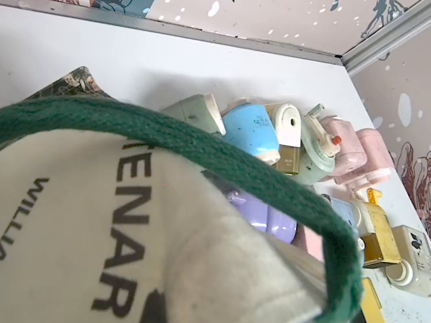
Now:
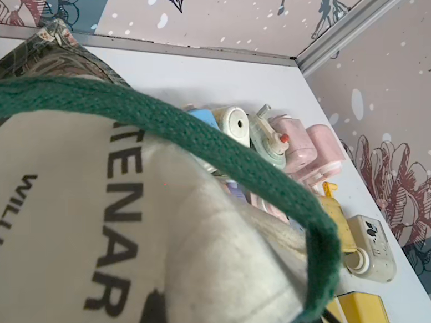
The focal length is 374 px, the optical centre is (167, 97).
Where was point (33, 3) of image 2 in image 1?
out of view
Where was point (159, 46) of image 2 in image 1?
[207, 34]
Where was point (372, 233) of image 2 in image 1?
[417, 245]
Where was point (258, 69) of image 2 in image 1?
[304, 65]
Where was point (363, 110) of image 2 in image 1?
[410, 116]
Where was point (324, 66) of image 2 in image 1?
[371, 67]
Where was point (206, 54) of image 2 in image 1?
[253, 45]
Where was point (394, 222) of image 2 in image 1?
out of view
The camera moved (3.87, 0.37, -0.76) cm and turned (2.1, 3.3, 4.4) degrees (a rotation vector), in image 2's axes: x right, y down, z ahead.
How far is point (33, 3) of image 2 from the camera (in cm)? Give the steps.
In image 1: out of view, so can't triangulate
Estimated depth: about 49.1 cm
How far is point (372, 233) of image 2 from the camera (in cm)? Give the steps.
In image 1: (417, 245)
Lens distortion: small, but non-square pixels can throw off triangulation
Estimated depth: about 58.8 cm
